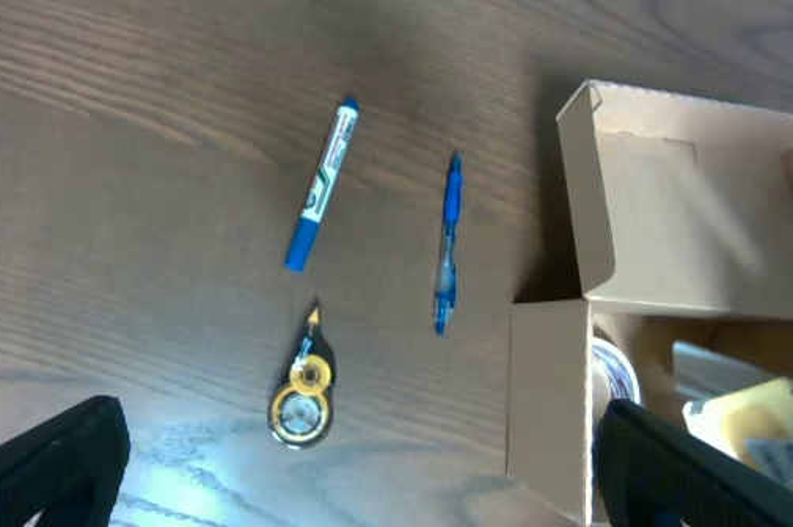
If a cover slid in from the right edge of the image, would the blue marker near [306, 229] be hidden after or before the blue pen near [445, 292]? after
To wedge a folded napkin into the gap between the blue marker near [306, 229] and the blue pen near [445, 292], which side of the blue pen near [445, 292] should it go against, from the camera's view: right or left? left
